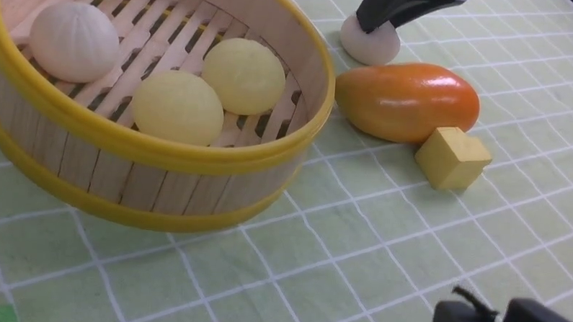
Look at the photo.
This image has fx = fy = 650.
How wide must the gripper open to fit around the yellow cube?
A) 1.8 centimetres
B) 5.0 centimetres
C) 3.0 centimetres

B)

